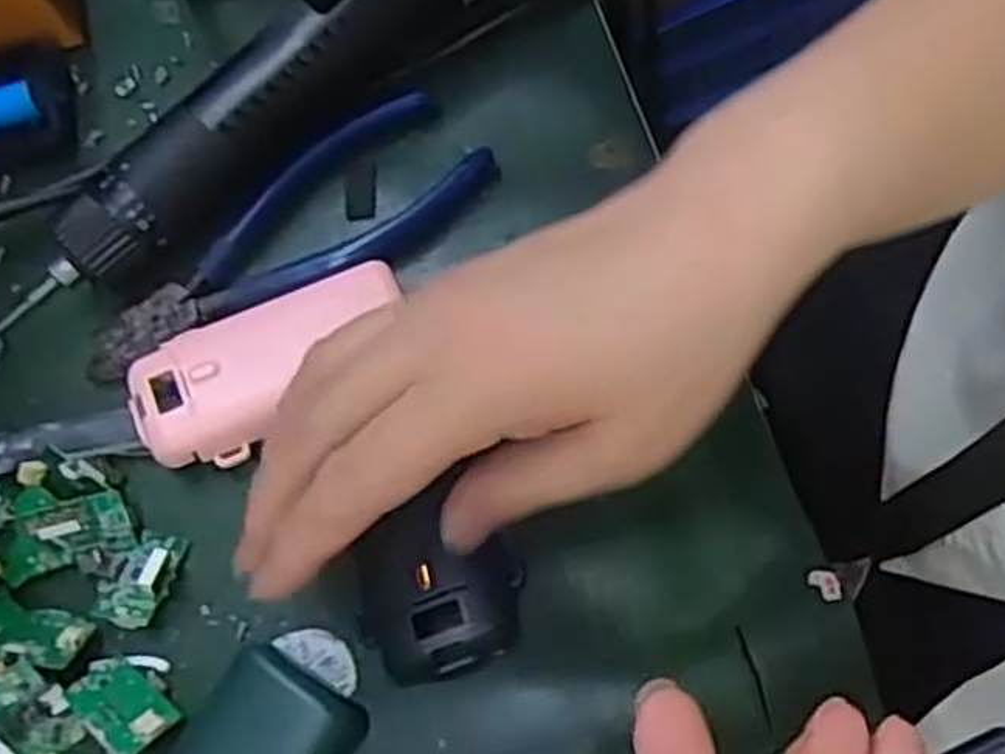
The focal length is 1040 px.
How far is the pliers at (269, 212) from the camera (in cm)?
36.1
